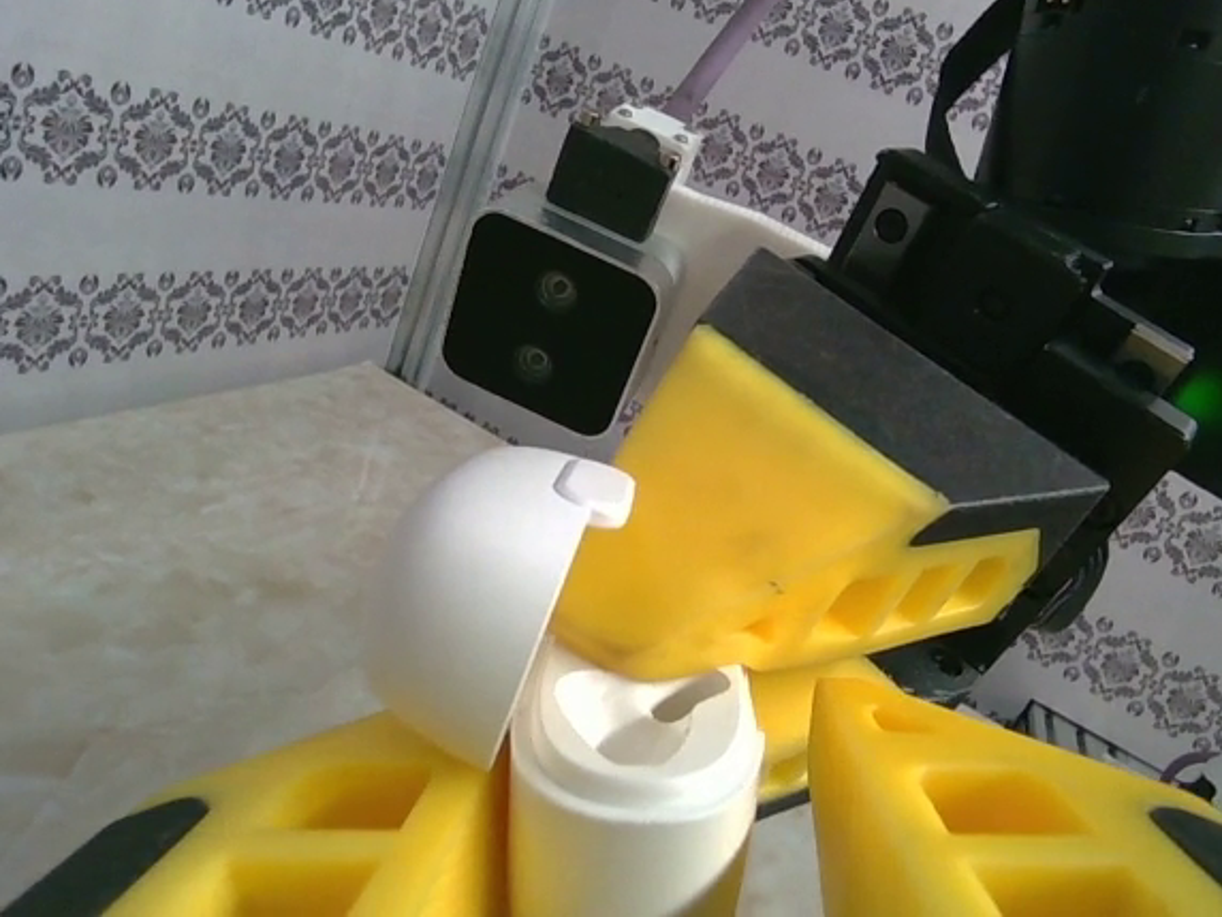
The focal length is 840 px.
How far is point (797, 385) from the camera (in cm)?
9.0
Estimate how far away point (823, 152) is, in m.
0.76
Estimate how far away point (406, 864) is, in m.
0.06
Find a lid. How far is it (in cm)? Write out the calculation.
Position in the image: (462, 595)
Endpoints: (402, 722), (550, 451)
Span in pixels = sqrt((550 - 402)**2 + (722 - 451)**2) = 309 px
Physical span ~ 2.7 cm
Depth = focal length * physical span / span in pixels = 840 * 2.7 / 309 = 7.3 cm
